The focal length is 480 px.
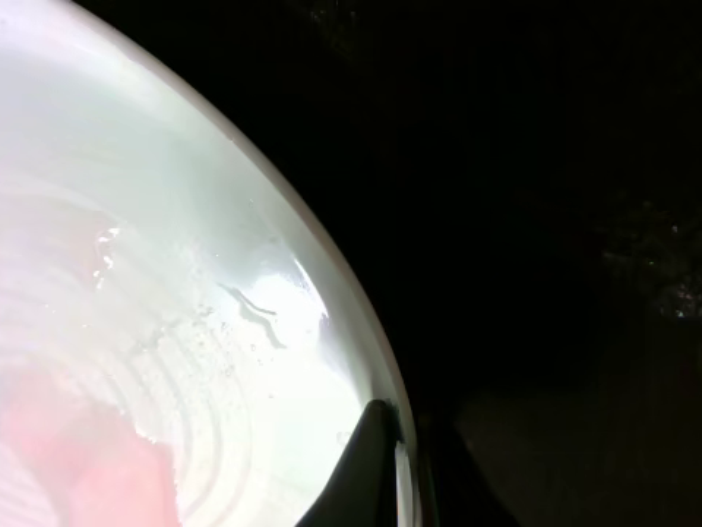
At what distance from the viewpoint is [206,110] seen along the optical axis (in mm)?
85

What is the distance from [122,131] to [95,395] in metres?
0.061

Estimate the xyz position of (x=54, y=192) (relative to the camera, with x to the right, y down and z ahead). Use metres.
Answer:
(-0.058, -0.014, 0.098)

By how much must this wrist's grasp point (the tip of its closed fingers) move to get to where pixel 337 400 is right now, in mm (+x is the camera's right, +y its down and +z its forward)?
(-11, -7, 3)

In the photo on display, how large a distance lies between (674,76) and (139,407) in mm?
122

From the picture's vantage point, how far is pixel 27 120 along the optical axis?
9.5 cm

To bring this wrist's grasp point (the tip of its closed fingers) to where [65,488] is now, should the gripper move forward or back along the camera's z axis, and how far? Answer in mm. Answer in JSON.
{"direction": "forward", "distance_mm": 30}

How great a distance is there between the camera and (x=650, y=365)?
8.7 cm

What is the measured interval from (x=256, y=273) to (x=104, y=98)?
0.041 m

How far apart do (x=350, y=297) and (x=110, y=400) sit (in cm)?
6.4

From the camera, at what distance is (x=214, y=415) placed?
0.347 ft

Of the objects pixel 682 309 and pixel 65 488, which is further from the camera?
pixel 65 488

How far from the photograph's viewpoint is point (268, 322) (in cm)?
9.5

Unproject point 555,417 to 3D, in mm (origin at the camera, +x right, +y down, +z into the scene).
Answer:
(43, 32, 95)

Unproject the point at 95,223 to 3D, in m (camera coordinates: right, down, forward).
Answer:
(-0.050, -0.008, 0.098)

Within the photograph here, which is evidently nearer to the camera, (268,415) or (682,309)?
(682,309)

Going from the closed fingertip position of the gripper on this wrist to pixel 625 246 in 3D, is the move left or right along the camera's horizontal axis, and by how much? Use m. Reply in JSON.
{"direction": "right", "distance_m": 0.040}

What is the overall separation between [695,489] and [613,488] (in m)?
0.016

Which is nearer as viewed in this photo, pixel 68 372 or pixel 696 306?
pixel 696 306

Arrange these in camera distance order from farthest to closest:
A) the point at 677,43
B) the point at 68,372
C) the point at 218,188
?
the point at 68,372 → the point at 218,188 → the point at 677,43

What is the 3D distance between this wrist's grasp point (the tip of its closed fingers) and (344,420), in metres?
0.010

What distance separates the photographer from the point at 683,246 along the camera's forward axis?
0.253 feet

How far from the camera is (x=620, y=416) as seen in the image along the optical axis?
92 millimetres

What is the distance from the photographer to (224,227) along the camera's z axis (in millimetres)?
92

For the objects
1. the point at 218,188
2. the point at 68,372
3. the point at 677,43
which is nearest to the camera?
the point at 677,43

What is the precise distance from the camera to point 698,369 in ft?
0.278
